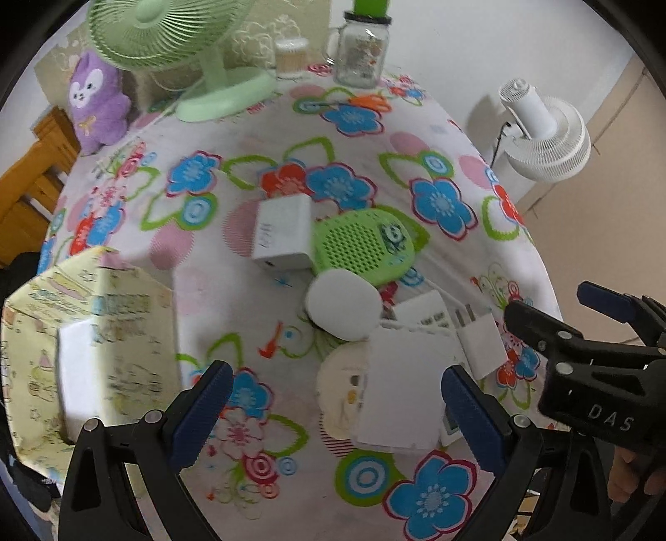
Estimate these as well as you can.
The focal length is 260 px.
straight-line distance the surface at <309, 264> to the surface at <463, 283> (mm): 144
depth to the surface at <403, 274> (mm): 216
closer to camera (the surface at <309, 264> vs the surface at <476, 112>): surface at <309, 264>
